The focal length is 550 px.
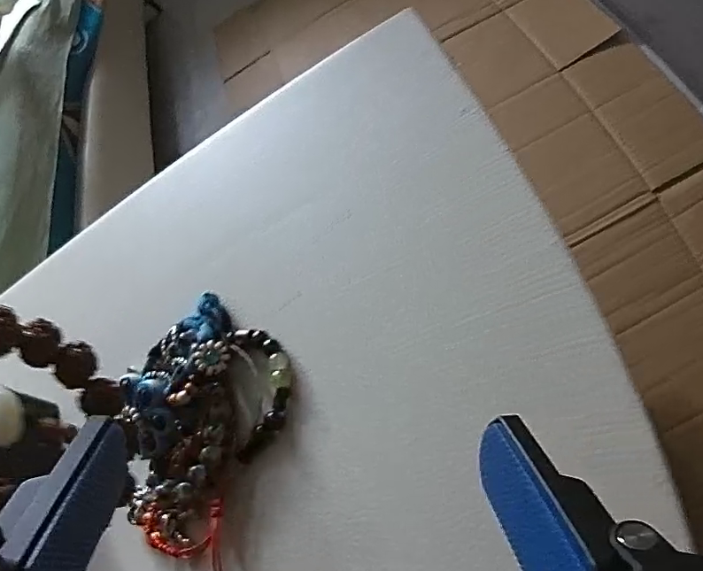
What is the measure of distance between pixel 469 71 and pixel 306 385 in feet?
2.359

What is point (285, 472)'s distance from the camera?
19.6 centimetres

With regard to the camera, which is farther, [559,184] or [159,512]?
[559,184]

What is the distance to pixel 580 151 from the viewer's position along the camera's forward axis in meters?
0.655

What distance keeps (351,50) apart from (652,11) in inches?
22.23

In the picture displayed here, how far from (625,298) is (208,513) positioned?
522 mm

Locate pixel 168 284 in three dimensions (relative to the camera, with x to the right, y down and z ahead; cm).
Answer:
(-9.2, 0.0, 26.5)

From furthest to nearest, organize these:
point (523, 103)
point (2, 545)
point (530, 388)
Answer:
1. point (523, 103)
2. point (530, 388)
3. point (2, 545)

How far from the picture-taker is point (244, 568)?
0.612ft

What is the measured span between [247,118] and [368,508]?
0.685 feet

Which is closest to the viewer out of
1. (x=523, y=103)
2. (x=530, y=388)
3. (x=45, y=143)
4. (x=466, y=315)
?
(x=530, y=388)

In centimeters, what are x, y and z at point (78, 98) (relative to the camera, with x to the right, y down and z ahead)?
(-45.2, -31.6, 79.5)

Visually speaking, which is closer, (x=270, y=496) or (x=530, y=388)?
(x=530, y=388)

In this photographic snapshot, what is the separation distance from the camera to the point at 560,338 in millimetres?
165

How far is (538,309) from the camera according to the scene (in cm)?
17.2

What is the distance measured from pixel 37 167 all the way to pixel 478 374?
24.89 inches

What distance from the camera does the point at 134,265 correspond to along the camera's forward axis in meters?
0.285

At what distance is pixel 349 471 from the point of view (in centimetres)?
18.4

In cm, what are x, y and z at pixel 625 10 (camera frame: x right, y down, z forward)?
(41.1, -39.6, 65.5)

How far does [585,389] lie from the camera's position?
6.10 inches

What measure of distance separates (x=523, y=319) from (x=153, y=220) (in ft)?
0.687

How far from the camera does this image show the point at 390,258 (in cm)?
20.8

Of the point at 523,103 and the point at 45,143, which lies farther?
the point at 523,103
